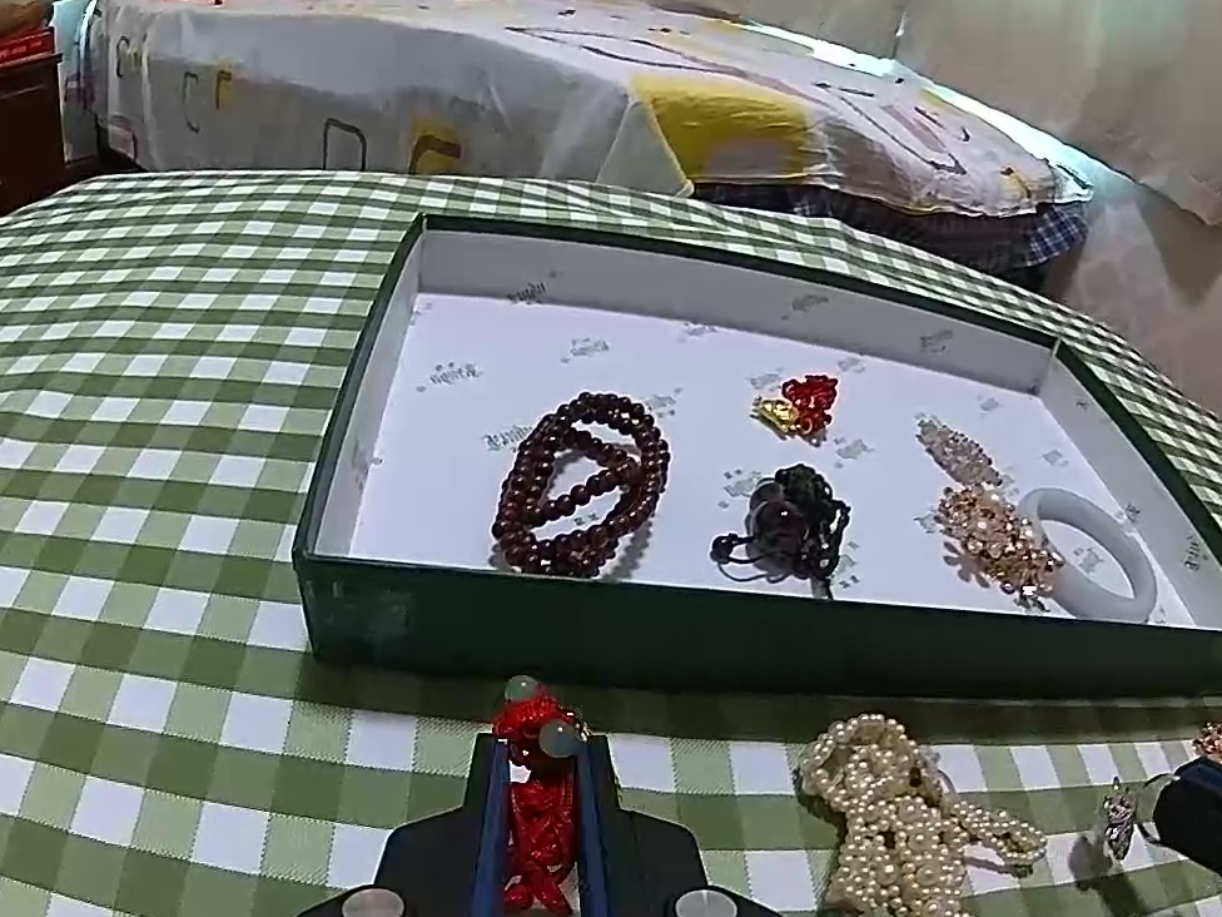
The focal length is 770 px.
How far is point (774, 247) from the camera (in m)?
0.404
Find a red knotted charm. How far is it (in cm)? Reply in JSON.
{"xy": [545, 799], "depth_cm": 11.5}
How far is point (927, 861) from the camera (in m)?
0.147
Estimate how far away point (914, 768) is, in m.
0.161
